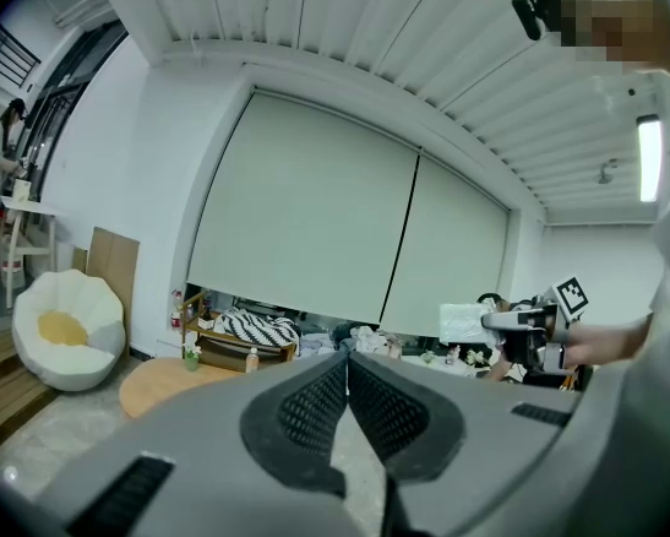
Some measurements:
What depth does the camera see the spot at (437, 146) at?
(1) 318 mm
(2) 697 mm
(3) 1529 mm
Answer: 3
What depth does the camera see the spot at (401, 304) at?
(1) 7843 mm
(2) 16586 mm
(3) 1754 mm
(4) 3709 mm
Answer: 3
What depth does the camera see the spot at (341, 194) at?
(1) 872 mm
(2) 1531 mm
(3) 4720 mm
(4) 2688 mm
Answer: 2
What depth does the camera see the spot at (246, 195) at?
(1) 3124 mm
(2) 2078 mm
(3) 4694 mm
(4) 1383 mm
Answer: 4
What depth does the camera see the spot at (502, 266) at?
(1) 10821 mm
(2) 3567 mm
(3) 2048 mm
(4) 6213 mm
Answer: 3
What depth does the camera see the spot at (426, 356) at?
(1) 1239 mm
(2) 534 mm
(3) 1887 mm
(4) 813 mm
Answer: 3
